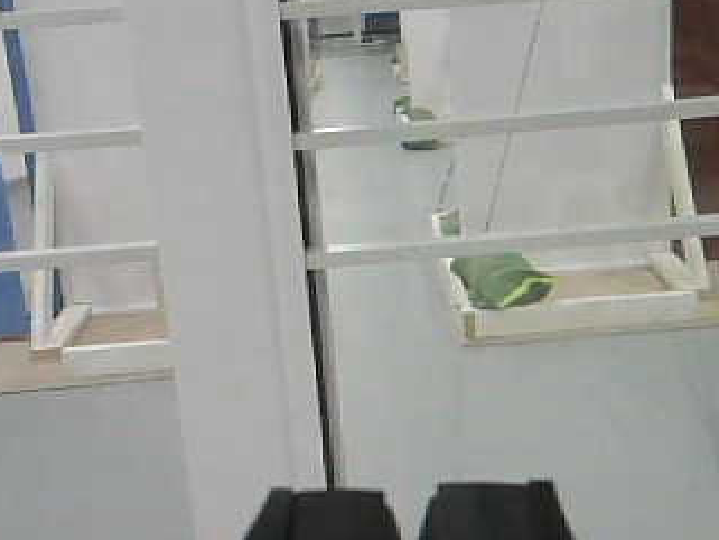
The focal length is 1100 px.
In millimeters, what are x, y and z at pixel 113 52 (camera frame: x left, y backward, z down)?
(130, -597, -115)

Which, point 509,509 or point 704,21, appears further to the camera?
point 704,21

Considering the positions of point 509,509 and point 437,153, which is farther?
point 437,153

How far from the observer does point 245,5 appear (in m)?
0.55

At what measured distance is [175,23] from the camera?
0.55 metres

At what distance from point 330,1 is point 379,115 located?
0.206 feet

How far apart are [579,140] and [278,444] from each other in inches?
9.29

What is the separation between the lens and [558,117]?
608 mm

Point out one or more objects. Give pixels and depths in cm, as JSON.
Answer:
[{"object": "white stile", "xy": [198, 173], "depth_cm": 57.4}]

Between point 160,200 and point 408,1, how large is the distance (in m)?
0.17

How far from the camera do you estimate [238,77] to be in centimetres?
56.3

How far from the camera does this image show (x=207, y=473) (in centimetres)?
61.5

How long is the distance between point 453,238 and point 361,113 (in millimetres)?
81

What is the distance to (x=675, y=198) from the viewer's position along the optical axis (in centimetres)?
61.5

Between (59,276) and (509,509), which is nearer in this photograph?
(509,509)

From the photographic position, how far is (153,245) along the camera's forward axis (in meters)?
0.59

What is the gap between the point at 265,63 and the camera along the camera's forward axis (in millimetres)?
561

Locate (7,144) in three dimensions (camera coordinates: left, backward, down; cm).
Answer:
(20.5, -66.4, -7.4)
